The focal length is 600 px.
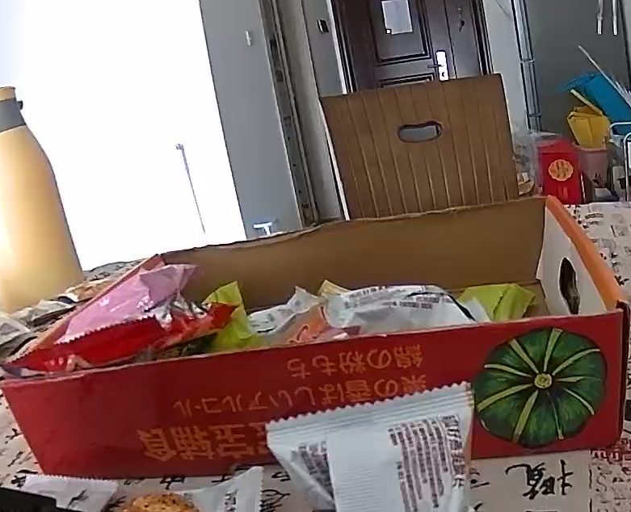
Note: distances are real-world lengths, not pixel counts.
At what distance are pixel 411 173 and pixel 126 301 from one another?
38.83 inches

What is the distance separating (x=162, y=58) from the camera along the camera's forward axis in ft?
9.273

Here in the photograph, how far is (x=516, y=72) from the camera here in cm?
434.9

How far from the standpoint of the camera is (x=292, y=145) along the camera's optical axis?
3767 mm

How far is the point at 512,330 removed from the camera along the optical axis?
22.6 cm

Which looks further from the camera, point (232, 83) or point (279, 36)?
point (279, 36)

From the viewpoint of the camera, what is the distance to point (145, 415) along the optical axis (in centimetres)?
27.9

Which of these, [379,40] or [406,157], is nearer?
[406,157]

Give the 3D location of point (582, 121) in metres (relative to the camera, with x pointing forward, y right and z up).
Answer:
(2.482, 1.161, 0.652)

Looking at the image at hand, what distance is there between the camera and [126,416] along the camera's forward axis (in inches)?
11.10

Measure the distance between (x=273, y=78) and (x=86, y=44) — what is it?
3.826 feet

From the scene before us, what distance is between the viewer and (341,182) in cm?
123.3

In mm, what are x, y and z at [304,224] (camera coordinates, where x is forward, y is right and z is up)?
(3830, -69, 204)

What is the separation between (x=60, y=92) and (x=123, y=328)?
3197 millimetres

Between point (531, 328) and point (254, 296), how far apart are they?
298mm

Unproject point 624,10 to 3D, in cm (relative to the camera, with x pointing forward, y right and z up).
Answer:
(253.2, 143.9, 130.5)

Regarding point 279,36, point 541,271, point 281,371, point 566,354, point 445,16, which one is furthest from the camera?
point 445,16

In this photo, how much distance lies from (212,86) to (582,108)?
5.761 ft

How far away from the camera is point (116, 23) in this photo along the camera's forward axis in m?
2.823

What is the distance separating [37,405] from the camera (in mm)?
294

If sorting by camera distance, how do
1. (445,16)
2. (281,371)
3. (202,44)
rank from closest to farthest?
(281,371) → (202,44) → (445,16)

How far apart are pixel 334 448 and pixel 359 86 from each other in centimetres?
486.5

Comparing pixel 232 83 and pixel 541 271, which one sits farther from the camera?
pixel 232 83
